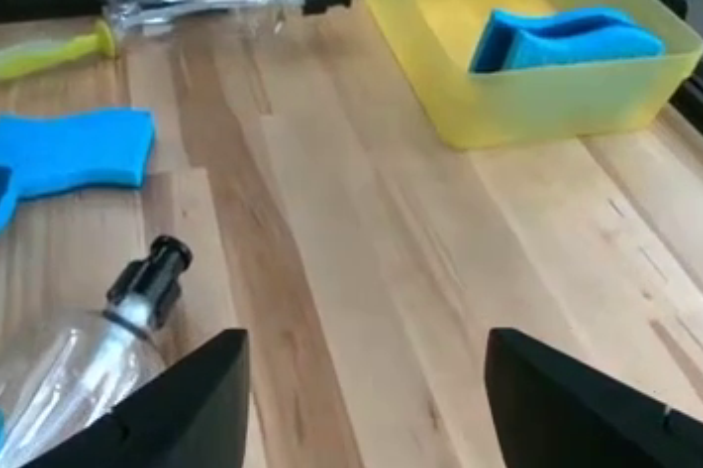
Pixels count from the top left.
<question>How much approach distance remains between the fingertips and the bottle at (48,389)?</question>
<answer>about 13.9 centimetres</answer>
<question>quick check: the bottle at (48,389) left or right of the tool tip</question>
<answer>left</answer>
